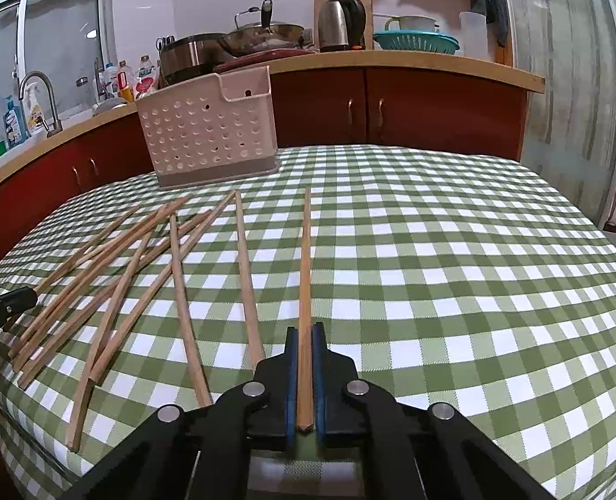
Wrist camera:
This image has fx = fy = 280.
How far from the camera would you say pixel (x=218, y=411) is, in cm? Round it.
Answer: 6 centimeters
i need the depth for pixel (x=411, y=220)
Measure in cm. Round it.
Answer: 22 centimeters
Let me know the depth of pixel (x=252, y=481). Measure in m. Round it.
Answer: 0.07 meters
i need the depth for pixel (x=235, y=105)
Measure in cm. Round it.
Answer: 29 centimeters
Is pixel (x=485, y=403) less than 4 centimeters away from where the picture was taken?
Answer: no
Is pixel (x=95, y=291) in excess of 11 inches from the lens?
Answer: no
